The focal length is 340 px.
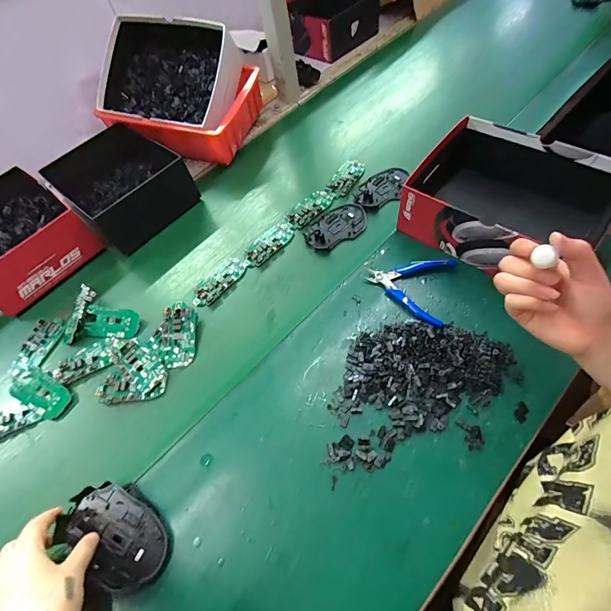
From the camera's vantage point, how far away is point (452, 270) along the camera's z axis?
511 millimetres

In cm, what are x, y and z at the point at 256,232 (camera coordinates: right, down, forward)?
(-8.5, -12.6, 59.8)

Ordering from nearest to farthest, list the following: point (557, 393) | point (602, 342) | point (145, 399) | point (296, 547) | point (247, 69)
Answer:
1. point (602, 342)
2. point (296, 547)
3. point (557, 393)
4. point (145, 399)
5. point (247, 69)

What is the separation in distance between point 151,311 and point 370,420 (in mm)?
369

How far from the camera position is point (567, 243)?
30.8 centimetres

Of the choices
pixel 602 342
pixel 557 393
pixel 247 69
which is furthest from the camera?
pixel 247 69

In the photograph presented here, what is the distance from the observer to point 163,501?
15.55 inches

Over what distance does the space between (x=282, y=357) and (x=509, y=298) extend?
10.95 inches

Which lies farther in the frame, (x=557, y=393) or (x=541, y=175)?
(x=541, y=175)

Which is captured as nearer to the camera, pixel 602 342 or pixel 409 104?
pixel 602 342

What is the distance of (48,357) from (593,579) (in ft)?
2.135

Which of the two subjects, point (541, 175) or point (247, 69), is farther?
point (247, 69)

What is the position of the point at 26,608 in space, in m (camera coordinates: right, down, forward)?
(-0.212, 0.230, 0.262)

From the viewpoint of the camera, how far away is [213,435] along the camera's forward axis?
42.6 cm

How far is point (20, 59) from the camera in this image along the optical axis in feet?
3.175

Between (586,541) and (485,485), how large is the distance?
0.155 m

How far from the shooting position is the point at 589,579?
0.666 ft

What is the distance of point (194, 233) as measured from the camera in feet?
2.492

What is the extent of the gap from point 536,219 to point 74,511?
2.492 ft

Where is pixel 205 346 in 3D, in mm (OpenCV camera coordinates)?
(-144, 59, 496)

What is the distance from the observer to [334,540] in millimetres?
360

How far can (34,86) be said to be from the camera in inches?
39.86

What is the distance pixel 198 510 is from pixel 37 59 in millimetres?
1255
